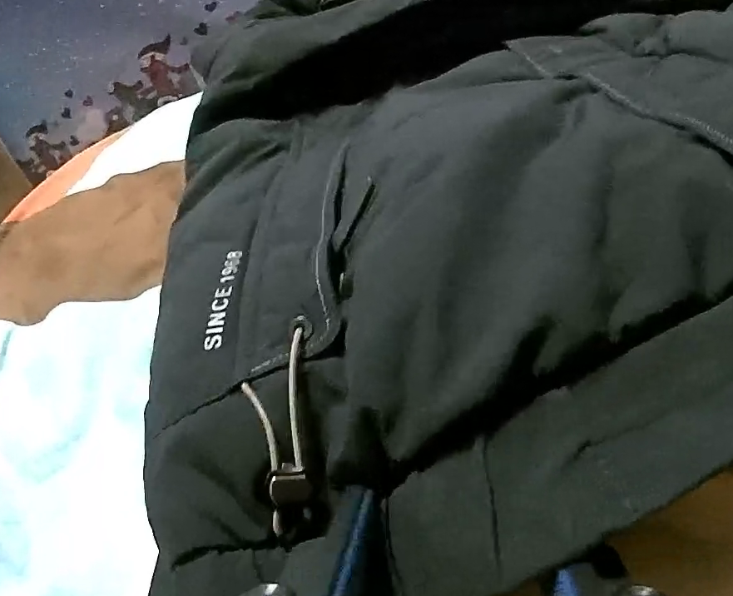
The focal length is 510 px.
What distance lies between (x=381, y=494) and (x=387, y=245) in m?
0.067

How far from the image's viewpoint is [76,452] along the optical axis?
0.765 feet

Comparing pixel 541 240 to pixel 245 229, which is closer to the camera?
pixel 541 240

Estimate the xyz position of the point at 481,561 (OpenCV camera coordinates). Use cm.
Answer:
(2.1, 5.0, 8.7)

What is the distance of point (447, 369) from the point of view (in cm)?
11.3

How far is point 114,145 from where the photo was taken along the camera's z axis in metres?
0.446

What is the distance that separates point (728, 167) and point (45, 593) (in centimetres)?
32.2

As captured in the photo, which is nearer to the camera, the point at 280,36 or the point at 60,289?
the point at 60,289

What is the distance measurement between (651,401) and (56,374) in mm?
301

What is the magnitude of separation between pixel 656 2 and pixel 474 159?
1.075 feet

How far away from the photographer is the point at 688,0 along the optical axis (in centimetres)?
31.8

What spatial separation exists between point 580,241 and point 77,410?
10.28 inches

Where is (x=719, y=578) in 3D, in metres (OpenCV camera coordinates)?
(0.081, 0.064, 0.085)

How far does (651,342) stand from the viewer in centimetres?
9.9

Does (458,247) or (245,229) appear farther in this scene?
(245,229)

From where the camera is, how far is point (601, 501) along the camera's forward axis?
0.268ft

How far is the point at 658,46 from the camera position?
0.231m

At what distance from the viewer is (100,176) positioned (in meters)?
0.403

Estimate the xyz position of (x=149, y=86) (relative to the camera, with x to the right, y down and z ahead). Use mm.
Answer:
(-455, -440, 926)

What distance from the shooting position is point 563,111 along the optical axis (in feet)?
0.564

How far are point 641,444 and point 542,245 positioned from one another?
55 millimetres

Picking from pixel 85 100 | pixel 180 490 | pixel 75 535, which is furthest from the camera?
pixel 85 100

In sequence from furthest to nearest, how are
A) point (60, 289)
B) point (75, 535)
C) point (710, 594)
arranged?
point (60, 289)
point (75, 535)
point (710, 594)
